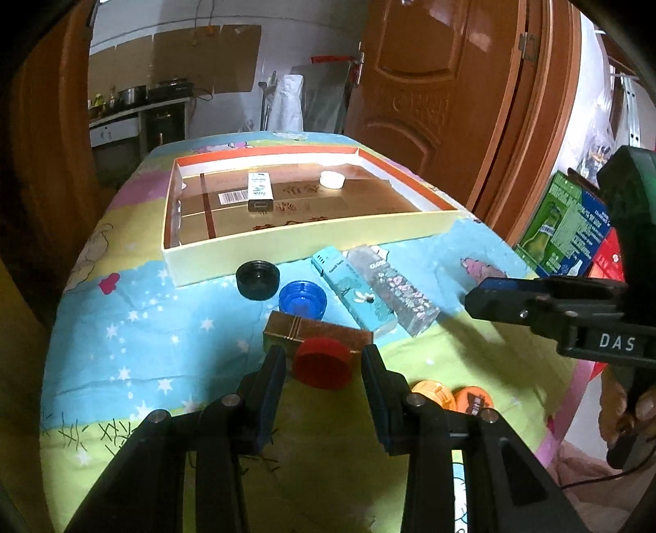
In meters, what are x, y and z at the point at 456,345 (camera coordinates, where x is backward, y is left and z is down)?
(-0.158, -0.093, 0.042)

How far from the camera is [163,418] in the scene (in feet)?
0.206

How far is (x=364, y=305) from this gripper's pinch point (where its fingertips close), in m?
0.046

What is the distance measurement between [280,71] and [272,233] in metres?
2.299

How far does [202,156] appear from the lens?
0.934ft

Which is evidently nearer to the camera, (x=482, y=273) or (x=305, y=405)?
(x=305, y=405)

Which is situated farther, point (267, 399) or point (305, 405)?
point (305, 405)

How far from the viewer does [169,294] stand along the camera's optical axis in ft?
0.494

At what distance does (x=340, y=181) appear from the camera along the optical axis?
0.959 feet

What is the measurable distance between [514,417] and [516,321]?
74mm

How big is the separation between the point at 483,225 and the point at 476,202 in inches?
14.64

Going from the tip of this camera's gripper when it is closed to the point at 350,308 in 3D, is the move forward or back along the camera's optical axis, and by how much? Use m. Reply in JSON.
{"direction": "forward", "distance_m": 0.034}

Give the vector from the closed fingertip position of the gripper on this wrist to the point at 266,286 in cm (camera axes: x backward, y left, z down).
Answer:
(-3.1, 3.8, -3.5)

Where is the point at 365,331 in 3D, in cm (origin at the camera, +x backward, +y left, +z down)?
(-13.9, -2.3, 2.5)

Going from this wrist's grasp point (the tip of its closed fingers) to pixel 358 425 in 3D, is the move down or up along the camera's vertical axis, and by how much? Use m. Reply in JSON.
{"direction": "down", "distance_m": 0.036}

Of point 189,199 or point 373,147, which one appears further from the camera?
point 373,147

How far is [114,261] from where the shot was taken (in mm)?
161

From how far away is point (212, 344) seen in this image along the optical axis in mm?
133

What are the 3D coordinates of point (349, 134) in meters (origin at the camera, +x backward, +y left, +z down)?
(-1.118, -0.123, -0.781)

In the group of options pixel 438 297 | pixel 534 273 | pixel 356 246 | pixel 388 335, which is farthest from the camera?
pixel 534 273

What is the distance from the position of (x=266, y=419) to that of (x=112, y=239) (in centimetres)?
23.6

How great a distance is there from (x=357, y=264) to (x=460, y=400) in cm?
11.7

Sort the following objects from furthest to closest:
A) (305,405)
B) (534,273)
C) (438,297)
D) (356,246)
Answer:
1. (534,273)
2. (356,246)
3. (438,297)
4. (305,405)

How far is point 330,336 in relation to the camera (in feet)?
0.436

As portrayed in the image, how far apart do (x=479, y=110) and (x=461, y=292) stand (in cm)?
62.2

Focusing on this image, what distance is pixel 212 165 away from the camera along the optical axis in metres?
0.300

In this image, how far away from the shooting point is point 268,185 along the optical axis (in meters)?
0.250
